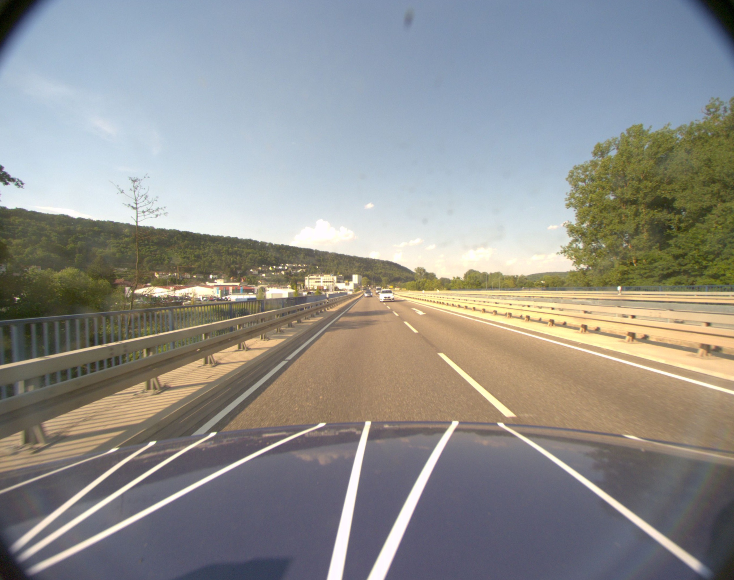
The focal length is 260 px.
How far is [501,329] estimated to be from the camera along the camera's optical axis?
9277 mm

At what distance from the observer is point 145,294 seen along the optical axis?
1553cm

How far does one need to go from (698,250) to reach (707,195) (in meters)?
10.2

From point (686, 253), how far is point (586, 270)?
28.2 metres

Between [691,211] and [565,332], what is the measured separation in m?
57.6

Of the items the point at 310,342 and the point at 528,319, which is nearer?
the point at 310,342

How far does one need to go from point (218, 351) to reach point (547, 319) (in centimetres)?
949

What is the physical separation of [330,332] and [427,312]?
7.46 m

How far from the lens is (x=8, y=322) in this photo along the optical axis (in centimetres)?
1036

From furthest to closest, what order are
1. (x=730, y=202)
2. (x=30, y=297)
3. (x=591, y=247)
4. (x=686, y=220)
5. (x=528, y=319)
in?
1. (x=591, y=247)
2. (x=686, y=220)
3. (x=730, y=202)
4. (x=30, y=297)
5. (x=528, y=319)

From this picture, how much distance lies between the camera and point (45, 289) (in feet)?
36.5

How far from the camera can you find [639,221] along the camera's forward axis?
48409 mm

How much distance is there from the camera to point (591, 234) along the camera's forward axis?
2187 inches

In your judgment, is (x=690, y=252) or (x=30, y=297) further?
(x=690, y=252)

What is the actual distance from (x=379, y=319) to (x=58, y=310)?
1458cm

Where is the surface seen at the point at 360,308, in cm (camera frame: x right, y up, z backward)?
(-72, -139, -2301)

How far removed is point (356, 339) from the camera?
877cm

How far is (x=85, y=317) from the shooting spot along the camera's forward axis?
42.1ft

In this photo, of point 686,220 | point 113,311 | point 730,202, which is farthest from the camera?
point 686,220

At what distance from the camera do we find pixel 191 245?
18.7 metres

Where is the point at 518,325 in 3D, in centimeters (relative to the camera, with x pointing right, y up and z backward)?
(552, -120, -946)

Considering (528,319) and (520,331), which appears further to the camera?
(528,319)

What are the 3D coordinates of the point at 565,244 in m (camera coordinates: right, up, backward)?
(47.24, 11.57, -61.88)
